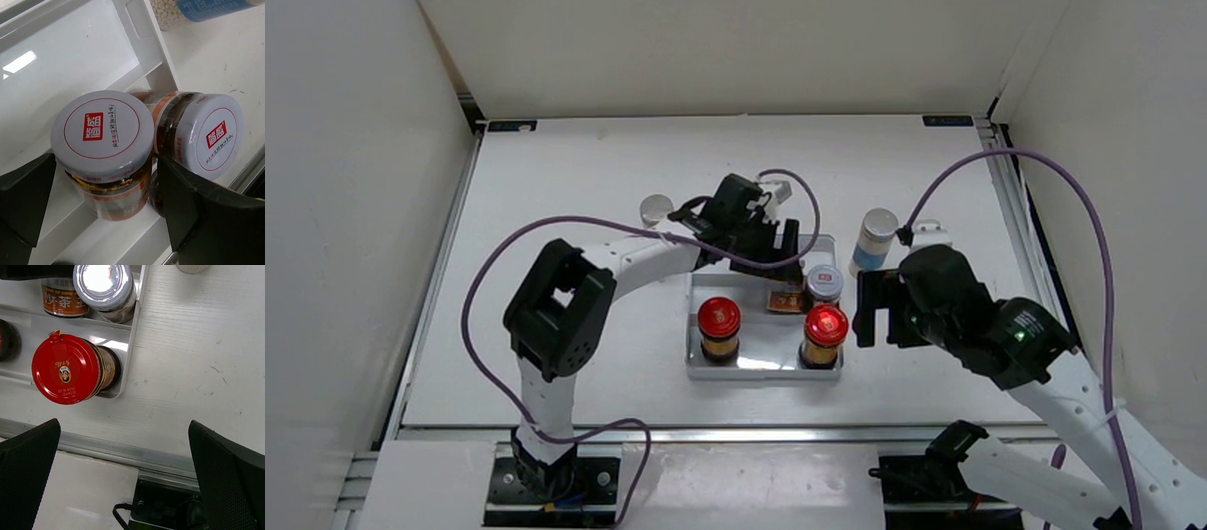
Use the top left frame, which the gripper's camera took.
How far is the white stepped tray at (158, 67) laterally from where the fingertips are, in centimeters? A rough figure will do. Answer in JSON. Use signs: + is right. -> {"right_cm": 5}
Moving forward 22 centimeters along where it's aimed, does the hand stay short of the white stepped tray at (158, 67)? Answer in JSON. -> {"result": false}
